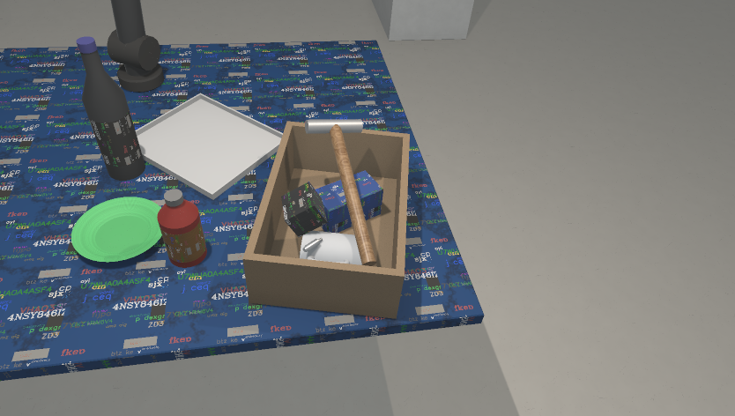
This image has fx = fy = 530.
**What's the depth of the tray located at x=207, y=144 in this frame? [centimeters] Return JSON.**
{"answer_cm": 123}

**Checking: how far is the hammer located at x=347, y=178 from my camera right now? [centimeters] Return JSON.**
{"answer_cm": 97}

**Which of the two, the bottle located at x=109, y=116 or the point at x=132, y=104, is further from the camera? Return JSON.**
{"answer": "point at x=132, y=104"}

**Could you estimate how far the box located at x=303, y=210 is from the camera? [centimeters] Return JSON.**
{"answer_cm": 91}

